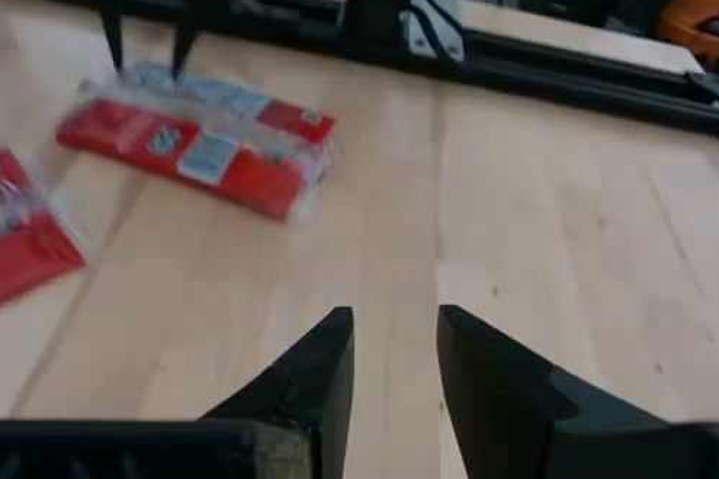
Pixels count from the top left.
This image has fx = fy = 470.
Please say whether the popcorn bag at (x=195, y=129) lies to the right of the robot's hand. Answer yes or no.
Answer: no
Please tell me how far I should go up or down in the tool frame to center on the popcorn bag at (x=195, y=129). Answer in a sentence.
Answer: Go 1.7 centimetres up.
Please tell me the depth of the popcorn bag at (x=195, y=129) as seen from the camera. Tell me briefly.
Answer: Roughly 30.6 centimetres.
